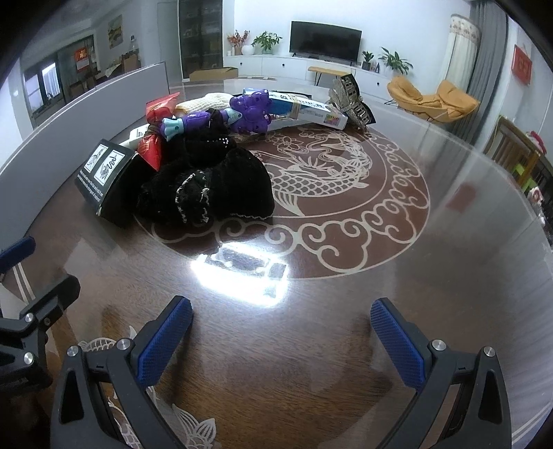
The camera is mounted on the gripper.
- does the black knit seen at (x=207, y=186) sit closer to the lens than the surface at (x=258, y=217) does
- Yes.
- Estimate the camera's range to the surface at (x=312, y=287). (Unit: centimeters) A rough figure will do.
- Approx. 11 cm.
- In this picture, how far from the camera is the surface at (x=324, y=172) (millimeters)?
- Approx. 177 mm.
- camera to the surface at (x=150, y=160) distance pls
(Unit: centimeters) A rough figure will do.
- Approx. 14 cm.
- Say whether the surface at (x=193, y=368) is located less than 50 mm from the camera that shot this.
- No.
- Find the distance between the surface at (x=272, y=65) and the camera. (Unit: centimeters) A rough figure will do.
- Approx. 224 cm.
